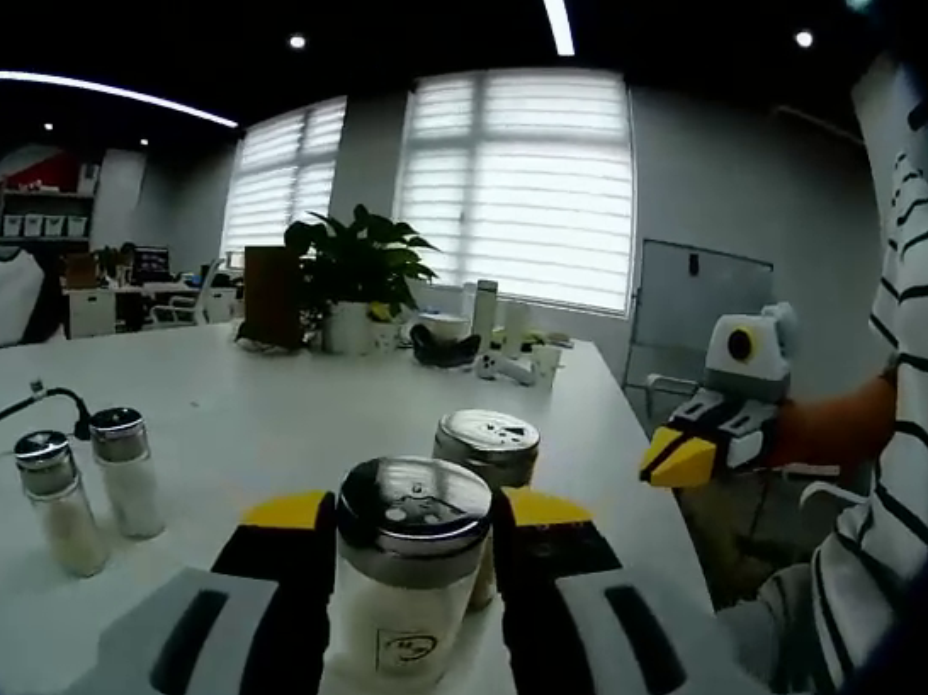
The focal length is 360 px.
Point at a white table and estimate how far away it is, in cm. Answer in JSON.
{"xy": [254, 410], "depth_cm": 44.5}
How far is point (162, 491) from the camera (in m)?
0.227
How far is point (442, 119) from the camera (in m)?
2.377
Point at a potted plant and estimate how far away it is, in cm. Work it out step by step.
Location: (356, 281)
Edges: (304, 292), (420, 260)
Size in the image = sqrt((420 - 304)^2 + (292 - 260)^2) = 120 px
Actual size ≈ 28.9 cm
Distance = focal length * actual size / size in the image = 360 * 28.9 / 120 = 86.7 cm
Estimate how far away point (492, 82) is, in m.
2.173
